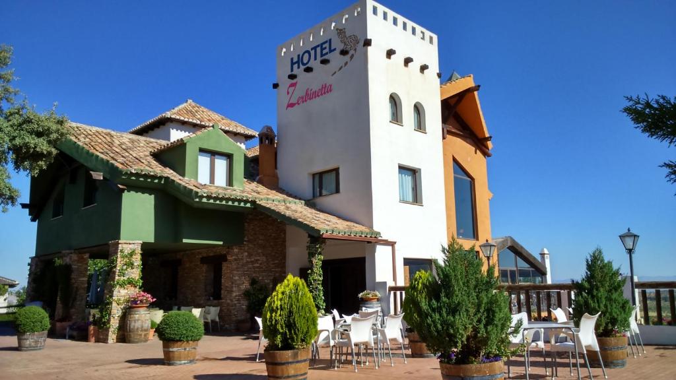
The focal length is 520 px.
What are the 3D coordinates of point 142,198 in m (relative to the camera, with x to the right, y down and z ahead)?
(-5.51, 0.23, 14.83)

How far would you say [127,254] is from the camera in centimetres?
1420

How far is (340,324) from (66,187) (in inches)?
508

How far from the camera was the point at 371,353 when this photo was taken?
10.9 m

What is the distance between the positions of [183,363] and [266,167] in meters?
10.1

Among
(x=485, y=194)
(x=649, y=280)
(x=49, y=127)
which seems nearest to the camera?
(x=649, y=280)

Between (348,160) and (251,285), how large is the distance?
5.01 m

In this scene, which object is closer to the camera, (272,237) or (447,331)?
(447,331)

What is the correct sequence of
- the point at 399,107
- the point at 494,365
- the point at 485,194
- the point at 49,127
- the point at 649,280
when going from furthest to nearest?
the point at 485,194 → the point at 399,107 → the point at 49,127 → the point at 649,280 → the point at 494,365

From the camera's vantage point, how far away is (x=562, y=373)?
7871 millimetres

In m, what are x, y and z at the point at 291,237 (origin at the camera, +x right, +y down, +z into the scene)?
(-1.58, 1.62, 17.81)

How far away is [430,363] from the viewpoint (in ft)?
30.5

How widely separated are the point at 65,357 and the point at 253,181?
9.09 m

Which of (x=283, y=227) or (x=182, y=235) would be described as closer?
(x=182, y=235)

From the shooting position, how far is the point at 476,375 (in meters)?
5.77

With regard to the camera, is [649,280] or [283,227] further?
[283,227]

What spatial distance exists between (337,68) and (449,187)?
590cm

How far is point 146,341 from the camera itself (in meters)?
13.9

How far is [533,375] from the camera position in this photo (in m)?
7.80

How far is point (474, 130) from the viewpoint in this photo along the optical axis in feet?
70.0

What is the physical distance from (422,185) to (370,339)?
9.29 meters

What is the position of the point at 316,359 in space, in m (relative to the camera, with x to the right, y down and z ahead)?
(-0.42, 3.30, 10.23)

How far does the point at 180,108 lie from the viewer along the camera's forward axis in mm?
21828
